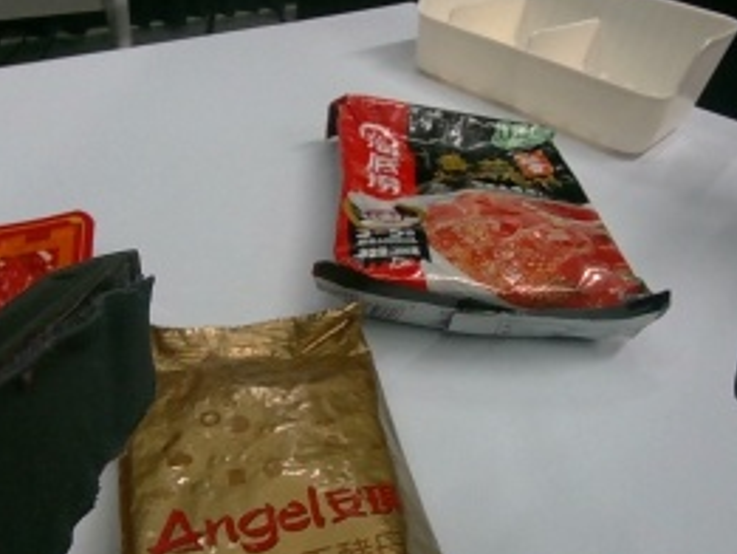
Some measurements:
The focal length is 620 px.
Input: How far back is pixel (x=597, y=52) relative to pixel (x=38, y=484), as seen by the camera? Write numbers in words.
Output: Four hundred seventy-five millimetres
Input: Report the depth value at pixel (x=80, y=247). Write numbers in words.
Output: Two hundred forty-two millimetres
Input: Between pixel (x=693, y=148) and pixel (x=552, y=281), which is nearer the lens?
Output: Pixel (x=552, y=281)
